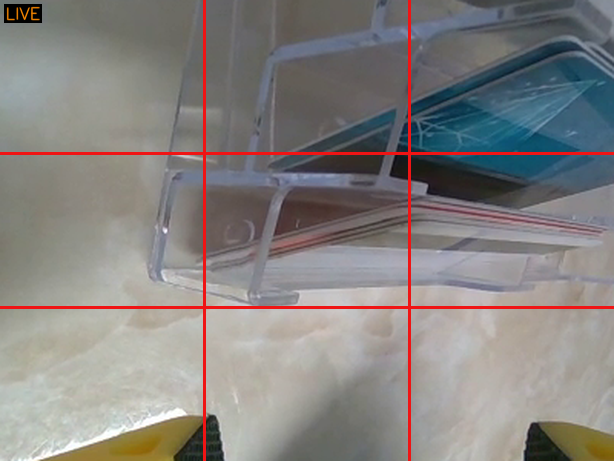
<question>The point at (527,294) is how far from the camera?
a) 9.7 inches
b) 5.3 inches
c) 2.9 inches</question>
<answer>a) 9.7 inches</answer>
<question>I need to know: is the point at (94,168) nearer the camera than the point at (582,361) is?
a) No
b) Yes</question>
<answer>b) Yes</answer>
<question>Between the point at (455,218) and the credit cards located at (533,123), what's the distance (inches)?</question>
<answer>0.8 inches</answer>
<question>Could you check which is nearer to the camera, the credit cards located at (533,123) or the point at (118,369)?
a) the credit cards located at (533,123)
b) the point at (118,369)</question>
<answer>a) the credit cards located at (533,123)</answer>
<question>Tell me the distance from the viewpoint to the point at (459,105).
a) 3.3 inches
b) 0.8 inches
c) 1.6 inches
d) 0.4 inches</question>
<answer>a) 3.3 inches</answer>
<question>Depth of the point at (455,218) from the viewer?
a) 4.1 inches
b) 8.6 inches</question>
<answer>a) 4.1 inches</answer>
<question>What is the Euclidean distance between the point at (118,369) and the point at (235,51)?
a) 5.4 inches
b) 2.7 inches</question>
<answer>b) 2.7 inches</answer>
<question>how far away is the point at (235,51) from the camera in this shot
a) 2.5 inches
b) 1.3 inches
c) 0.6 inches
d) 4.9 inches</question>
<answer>d) 4.9 inches</answer>
